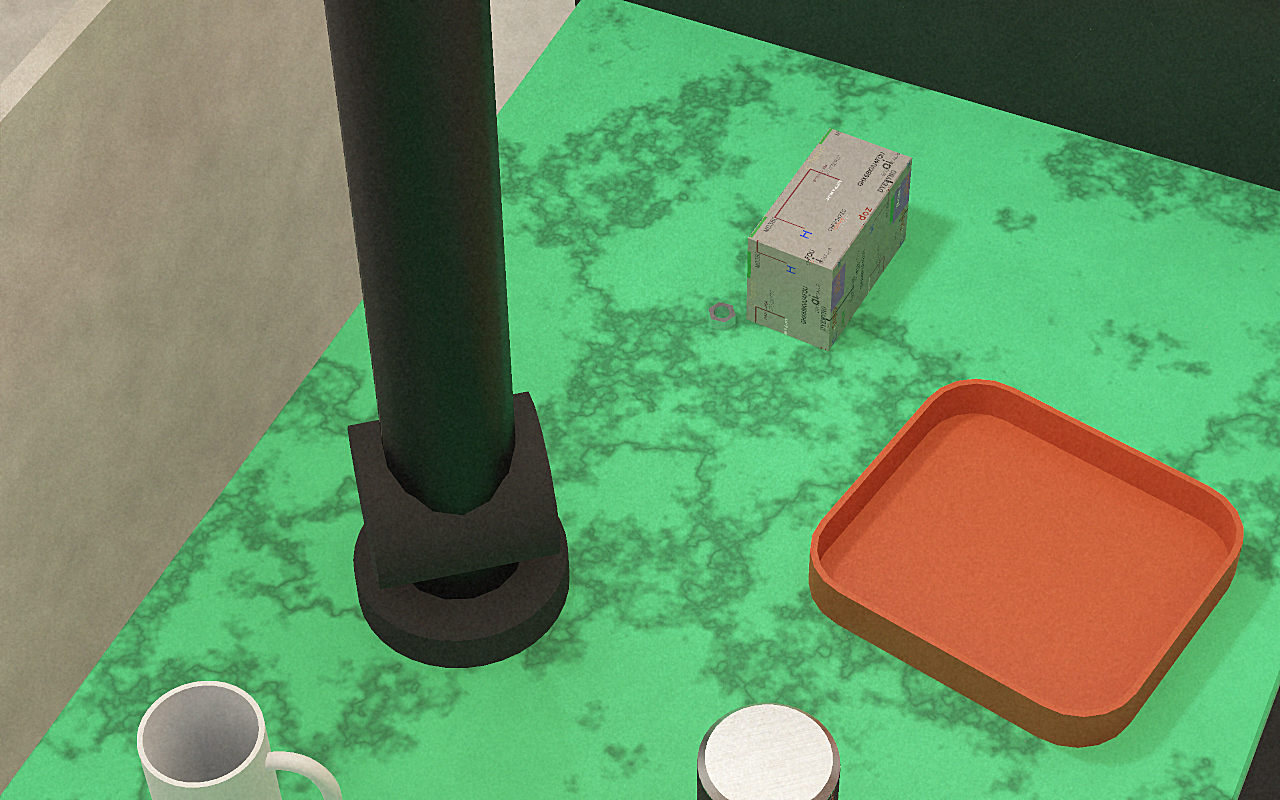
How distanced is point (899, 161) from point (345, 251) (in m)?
0.660

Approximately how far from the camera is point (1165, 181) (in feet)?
5.818

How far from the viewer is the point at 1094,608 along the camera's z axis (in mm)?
1534

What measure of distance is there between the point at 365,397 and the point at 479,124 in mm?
480

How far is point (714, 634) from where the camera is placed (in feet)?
5.021

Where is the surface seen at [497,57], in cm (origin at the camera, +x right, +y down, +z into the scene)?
(-17.0, -41.0, 311.4)

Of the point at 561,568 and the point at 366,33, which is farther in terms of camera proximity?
the point at 561,568

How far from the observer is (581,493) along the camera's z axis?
160.2cm

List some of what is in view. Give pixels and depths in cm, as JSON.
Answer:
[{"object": "nut", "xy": [721, 311], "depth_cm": 169.6}, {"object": "tray", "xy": [1026, 560], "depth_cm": 155.8}]

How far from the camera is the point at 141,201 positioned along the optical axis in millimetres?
1846

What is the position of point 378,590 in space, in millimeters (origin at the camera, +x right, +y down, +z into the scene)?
(-152, 111, 1512)

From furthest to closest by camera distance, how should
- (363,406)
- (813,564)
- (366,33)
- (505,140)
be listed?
(505,140) > (363,406) > (813,564) > (366,33)

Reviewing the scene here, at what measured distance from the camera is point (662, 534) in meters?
1.580

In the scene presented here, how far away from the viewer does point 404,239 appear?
4.092 feet

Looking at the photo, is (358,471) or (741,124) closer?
(358,471)

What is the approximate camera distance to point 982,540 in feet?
5.147

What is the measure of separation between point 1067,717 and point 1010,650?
73 mm

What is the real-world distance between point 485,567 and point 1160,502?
1.378 ft
